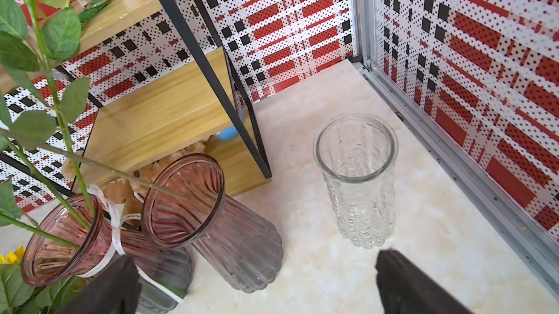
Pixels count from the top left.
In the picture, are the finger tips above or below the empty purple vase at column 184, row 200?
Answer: Below.
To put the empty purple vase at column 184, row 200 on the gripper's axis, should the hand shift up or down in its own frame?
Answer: Down.
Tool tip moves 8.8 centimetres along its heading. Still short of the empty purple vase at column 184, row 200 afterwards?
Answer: Yes.
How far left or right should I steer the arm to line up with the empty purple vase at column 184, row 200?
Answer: Left: 8.7 centimetres.
